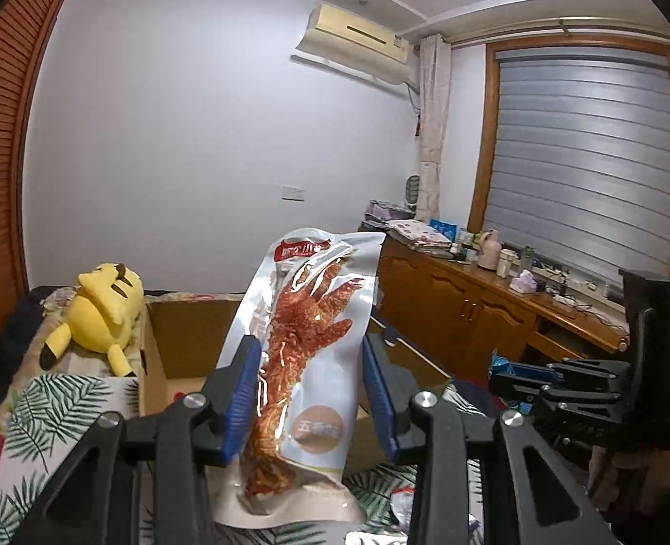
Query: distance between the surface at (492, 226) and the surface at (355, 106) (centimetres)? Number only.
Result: 135
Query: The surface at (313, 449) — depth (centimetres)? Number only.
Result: 9
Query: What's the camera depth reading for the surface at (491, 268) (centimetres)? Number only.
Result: 166
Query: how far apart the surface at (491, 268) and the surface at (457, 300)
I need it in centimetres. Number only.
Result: 33
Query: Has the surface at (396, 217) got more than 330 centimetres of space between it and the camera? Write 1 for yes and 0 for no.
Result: 0
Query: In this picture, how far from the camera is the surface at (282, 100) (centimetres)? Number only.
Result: 178
